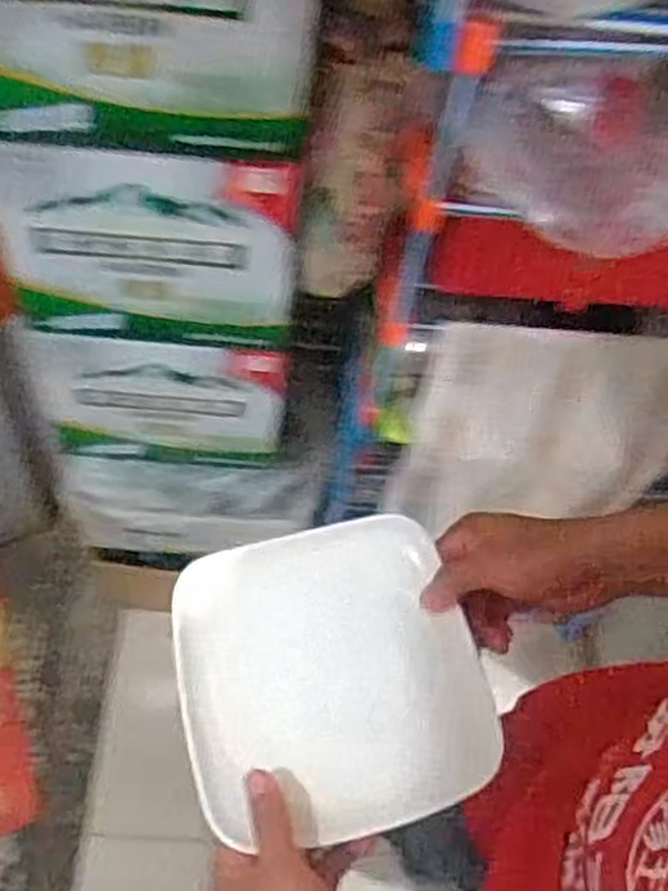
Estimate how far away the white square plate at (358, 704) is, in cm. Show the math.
Endpoints: (296, 533), (372, 838)
Actual size ~ 20.8 cm
Size in the image = sqrt((372 - 296)**2 + (838 - 533)**2) = 314 px
Focal length ~ 850 px
Depth = focal length * actual size / size in the image = 850 * 20.8 / 314 = 56.3 cm
